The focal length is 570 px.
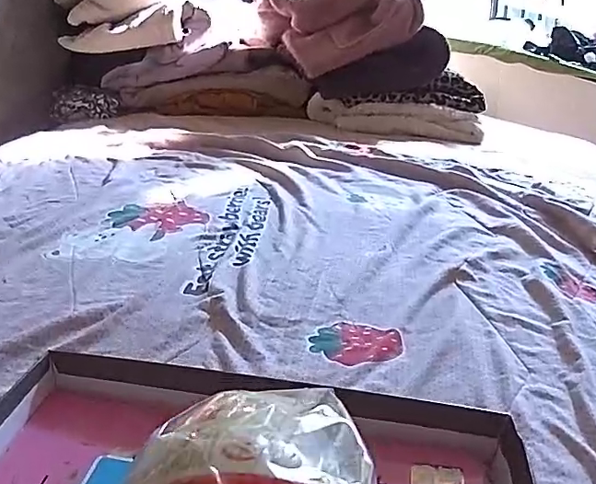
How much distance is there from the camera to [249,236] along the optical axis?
0.58 meters

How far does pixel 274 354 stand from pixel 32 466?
19.1 cm

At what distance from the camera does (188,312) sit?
44.7 centimetres

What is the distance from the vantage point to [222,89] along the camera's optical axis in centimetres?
124.6

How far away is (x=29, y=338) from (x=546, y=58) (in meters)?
2.82

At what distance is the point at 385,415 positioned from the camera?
1.065 ft

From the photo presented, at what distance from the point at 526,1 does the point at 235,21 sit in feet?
8.17

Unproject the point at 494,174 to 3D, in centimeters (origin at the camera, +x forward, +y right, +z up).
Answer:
(91.7, 32.7, 12.7)

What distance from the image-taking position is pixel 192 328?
42.9 centimetres

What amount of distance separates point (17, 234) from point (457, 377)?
47.5cm

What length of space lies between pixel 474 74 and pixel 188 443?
2851 millimetres

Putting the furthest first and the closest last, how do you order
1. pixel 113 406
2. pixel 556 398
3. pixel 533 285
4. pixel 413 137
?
pixel 413 137
pixel 533 285
pixel 556 398
pixel 113 406

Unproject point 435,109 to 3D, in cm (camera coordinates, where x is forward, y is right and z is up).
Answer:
(118.4, 29.3, 29.6)

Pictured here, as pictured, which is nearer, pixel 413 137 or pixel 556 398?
pixel 556 398

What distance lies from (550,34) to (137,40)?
94.66 inches

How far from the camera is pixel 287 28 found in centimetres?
121.0

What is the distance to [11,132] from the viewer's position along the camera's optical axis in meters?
1.11

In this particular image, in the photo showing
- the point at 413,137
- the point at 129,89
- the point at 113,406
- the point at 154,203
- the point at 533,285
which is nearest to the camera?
the point at 113,406

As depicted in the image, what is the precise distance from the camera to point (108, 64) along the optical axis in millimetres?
1277

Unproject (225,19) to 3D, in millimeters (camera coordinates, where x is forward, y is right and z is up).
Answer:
(1286, -160, 545)

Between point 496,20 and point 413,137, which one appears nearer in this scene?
point 413,137

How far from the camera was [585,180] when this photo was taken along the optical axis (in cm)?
100.6

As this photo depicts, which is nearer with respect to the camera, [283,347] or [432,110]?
[283,347]
